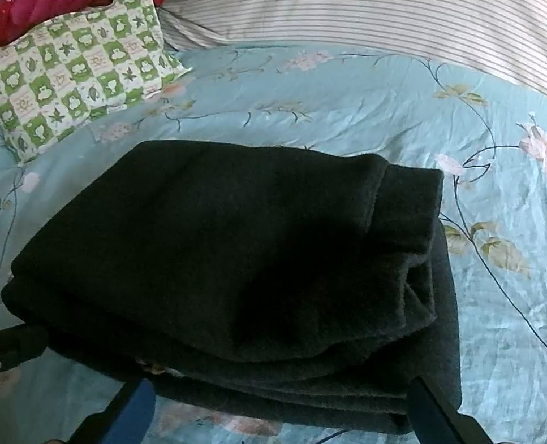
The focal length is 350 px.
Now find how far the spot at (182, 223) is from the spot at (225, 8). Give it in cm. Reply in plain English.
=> Close to 58.9 centimeters.
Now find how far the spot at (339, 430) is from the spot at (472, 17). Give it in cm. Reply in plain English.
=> Close to 55.8 centimeters.
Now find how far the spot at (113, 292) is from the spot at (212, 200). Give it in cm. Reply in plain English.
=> Close to 6.9 centimeters.
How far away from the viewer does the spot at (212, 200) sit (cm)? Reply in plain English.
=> 18.1 centimeters.
